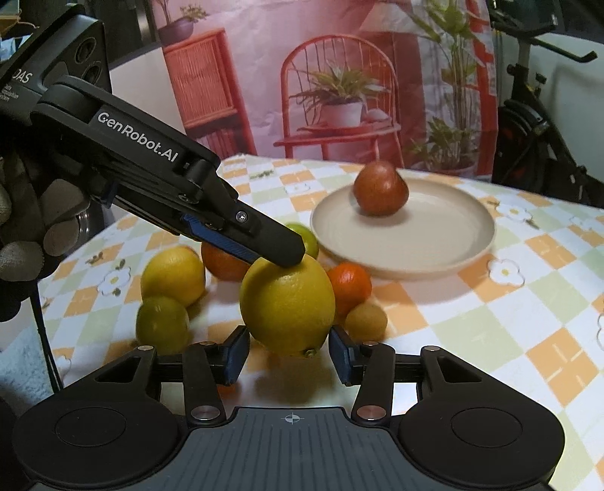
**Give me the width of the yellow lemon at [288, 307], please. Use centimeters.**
5

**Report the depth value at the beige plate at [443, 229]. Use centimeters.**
27

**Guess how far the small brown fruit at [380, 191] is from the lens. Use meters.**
0.28

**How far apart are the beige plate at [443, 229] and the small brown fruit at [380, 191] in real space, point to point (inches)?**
3

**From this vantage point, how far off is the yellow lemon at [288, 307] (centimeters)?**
12

